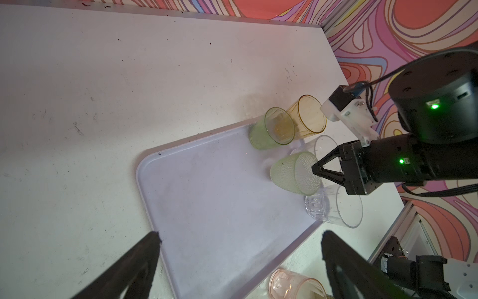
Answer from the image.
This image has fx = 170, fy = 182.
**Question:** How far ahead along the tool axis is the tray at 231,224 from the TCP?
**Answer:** 15.9 centimetres

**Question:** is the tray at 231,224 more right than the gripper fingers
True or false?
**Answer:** false

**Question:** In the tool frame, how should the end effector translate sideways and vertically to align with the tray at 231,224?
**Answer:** left by 1.3 centimetres, down by 17.6 centimetres

